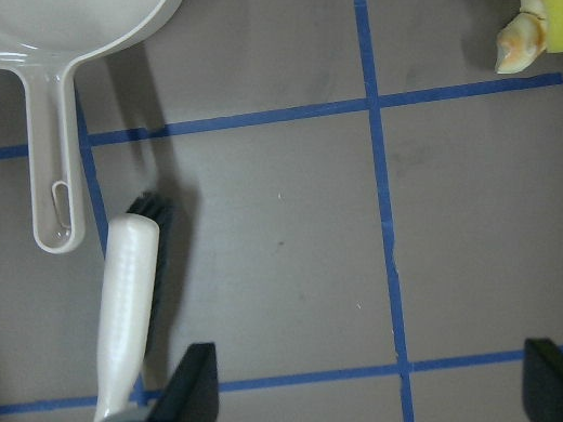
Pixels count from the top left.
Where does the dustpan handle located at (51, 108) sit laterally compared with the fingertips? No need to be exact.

21 centimeters left.

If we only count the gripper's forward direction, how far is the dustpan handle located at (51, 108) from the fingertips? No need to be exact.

20 centimeters.

